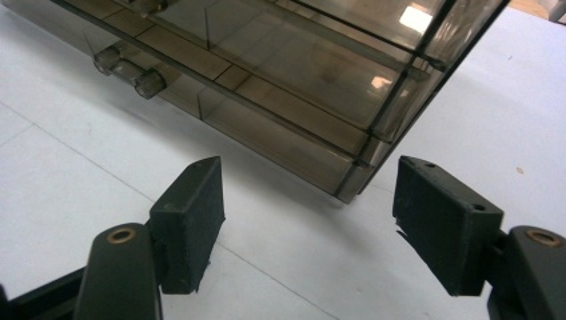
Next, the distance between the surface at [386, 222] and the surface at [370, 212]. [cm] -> 0.8 centimeters
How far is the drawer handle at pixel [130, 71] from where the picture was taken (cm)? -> 13.1 centimeters
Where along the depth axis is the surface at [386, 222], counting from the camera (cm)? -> 12.9 centimeters
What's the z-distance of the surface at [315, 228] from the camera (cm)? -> 12.3 centimeters
